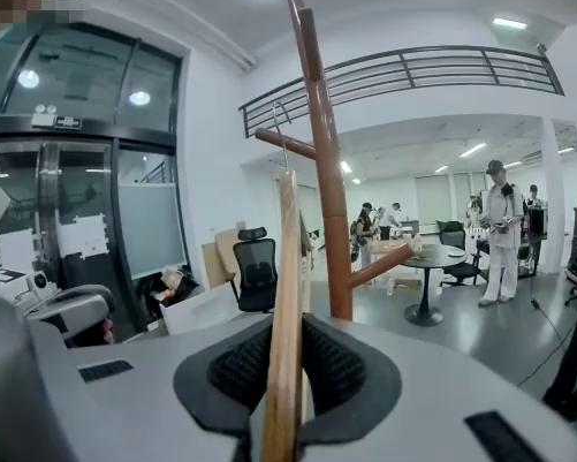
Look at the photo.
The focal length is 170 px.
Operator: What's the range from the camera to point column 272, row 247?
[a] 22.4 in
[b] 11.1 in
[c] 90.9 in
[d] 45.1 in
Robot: [c]
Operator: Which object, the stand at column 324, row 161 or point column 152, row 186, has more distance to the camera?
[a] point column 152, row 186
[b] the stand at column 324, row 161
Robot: [a]
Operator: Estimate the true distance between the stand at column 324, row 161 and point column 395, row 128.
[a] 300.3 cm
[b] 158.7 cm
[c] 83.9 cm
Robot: [a]
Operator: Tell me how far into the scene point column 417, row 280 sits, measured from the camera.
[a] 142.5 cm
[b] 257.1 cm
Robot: [b]
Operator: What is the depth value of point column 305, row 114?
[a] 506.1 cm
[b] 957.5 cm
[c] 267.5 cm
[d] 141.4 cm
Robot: [c]
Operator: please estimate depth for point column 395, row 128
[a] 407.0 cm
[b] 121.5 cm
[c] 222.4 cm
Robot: [c]
